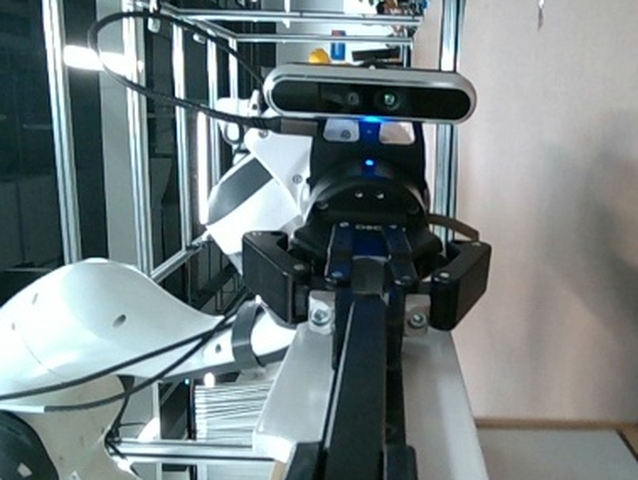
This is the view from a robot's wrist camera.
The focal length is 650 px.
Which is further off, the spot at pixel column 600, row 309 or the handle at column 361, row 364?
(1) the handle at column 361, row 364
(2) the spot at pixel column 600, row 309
(2) the spot at pixel column 600, row 309
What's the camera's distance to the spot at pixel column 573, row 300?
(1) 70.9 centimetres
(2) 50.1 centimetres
(2) 50.1 centimetres
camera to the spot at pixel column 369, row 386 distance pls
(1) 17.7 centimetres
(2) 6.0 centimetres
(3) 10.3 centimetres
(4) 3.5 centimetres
(1) 17.7 centimetres
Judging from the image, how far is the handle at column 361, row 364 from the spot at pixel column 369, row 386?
1.1 centimetres
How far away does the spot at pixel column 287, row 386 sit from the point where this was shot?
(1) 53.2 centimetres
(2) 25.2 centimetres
(2) 25.2 centimetres
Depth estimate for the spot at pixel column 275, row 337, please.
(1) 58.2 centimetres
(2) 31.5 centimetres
(1) 58.2 centimetres
